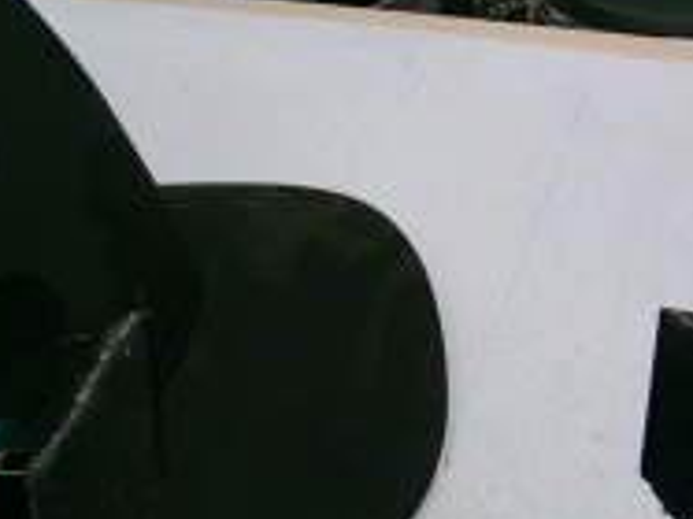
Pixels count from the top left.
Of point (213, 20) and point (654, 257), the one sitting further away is point (213, 20).
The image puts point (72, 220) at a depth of seventeen centimetres.
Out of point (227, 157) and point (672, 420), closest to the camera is point (672, 420).
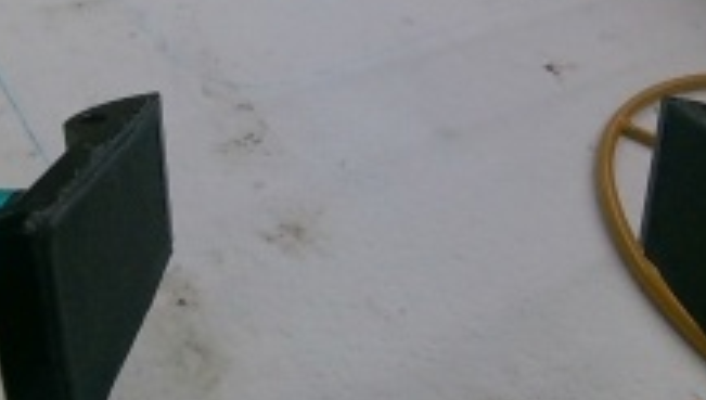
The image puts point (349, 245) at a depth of eighteen centimetres.
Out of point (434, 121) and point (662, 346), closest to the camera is point (662, 346).
